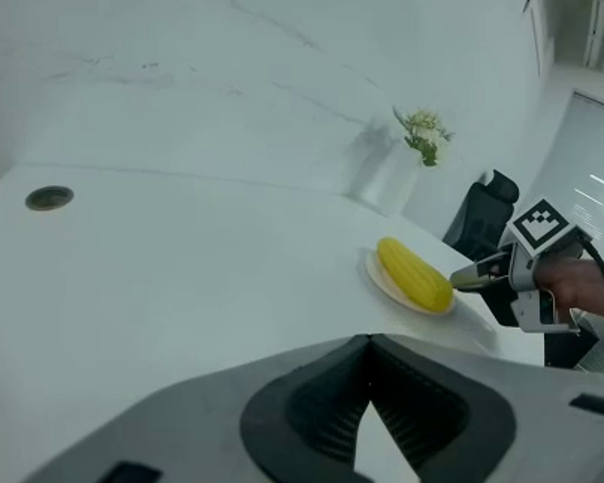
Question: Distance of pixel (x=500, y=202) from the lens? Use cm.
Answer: 129.5 centimetres

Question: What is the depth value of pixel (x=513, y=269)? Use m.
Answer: 0.204 metres

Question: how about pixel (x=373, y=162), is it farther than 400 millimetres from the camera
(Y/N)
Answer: Y

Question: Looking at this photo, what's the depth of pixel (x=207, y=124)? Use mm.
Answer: 422 millimetres

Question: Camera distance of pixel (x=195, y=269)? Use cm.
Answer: 24.8 centimetres

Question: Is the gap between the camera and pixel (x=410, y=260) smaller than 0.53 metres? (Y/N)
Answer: Y

